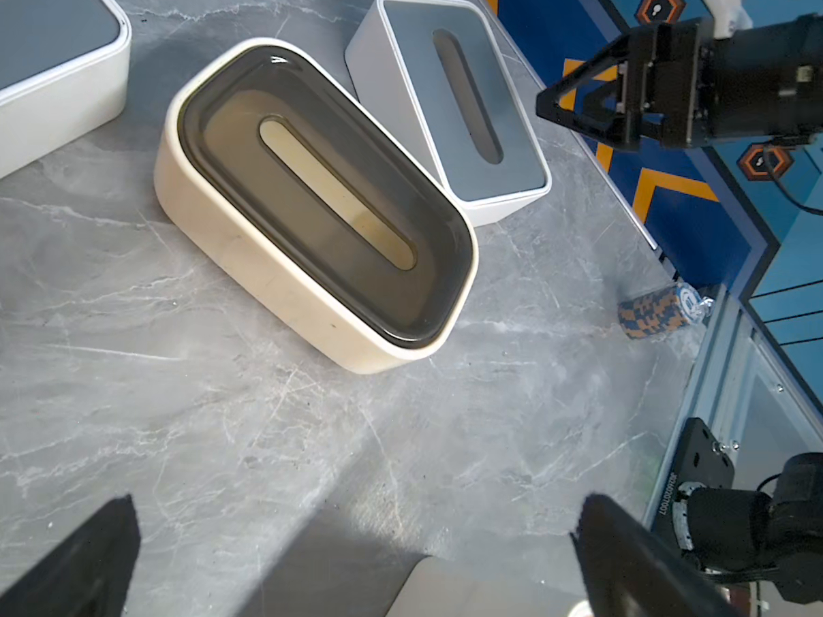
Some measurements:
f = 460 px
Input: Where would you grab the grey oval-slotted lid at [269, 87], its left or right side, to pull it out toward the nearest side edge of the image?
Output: left
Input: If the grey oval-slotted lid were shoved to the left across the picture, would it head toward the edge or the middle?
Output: the edge
